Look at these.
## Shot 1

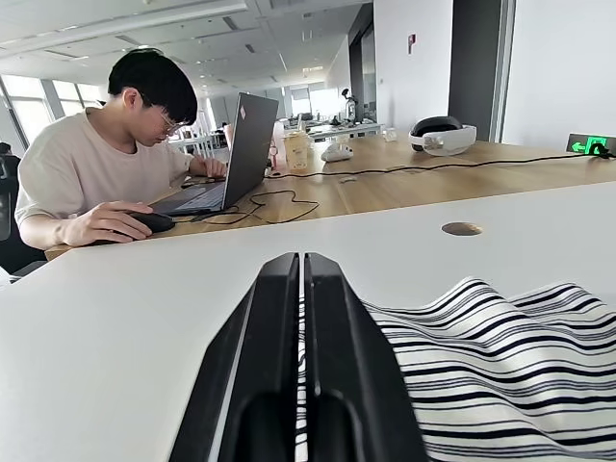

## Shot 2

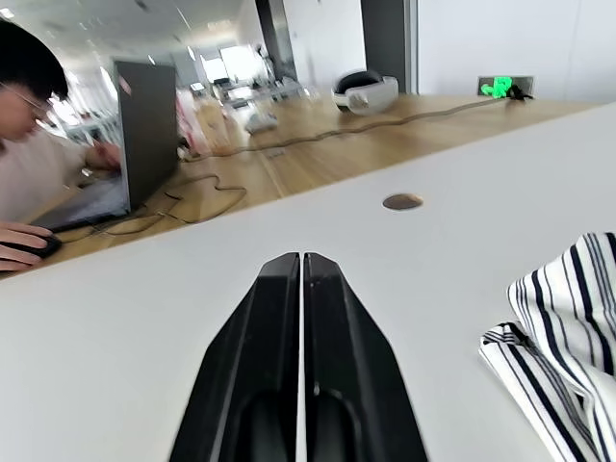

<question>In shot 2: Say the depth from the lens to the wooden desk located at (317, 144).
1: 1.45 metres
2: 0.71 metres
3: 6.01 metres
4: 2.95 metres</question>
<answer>2</answer>
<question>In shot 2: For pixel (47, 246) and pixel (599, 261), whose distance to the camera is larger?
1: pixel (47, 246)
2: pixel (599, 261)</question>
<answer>1</answer>
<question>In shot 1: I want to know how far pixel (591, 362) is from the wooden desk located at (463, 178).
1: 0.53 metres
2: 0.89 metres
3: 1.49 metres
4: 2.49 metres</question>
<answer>1</answer>
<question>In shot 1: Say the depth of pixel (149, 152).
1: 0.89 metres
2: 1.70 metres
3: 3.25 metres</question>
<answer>1</answer>
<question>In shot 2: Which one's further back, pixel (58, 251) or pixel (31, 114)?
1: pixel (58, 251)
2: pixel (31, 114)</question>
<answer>2</answer>
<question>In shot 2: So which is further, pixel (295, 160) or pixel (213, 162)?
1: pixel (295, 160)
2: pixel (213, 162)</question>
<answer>2</answer>
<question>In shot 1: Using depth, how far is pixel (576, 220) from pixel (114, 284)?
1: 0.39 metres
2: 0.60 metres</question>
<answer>2</answer>
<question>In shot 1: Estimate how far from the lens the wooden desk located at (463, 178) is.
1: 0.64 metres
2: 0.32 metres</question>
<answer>1</answer>
